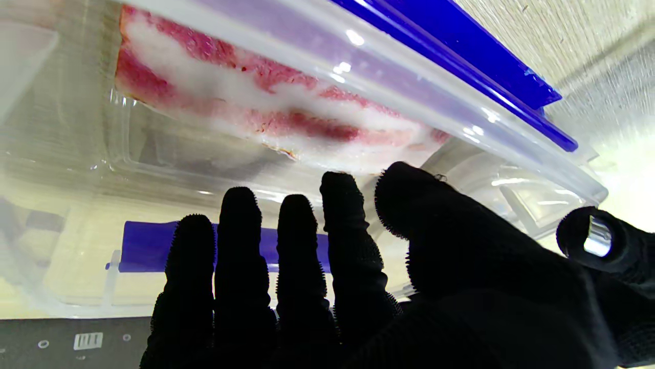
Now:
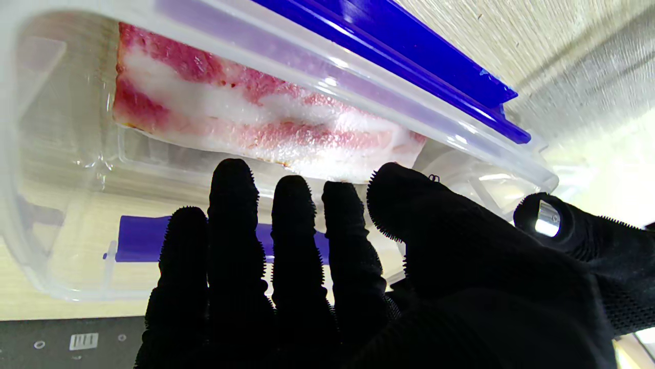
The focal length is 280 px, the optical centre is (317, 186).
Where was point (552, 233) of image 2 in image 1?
[603, 253]
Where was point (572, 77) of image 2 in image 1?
[615, 77]
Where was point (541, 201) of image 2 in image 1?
[591, 216]
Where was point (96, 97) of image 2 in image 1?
[98, 94]
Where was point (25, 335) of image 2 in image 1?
[28, 335]
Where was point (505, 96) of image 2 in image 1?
[547, 98]
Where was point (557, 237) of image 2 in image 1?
[606, 257]
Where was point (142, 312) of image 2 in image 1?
[148, 315]
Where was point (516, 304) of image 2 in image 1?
on the gripper
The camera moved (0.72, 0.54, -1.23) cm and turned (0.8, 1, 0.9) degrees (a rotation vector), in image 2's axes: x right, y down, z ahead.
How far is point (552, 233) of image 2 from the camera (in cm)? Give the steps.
In image 1: (603, 253)
Lens distortion: small
Corrected for the turn = (603, 253) rotated by (-0.8, -1, -0.9) degrees = (595, 252)
Shift in x = 595 - 552 = 43 px
Pixels from centre = 595 - 317 = 278 px
Depth = (focal length * move right - pixels from centre * move ahead) / shift = (280 * 0.72 - 278 * (-1.23)) / 43 = (201.6 - (-341.94)) / 43 = 543.54 / 43 = 12.6 cm
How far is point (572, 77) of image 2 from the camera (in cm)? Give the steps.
In image 1: (615, 77)
Lens distortion: too large to triangulate
Estimated depth ~ 17.3 cm
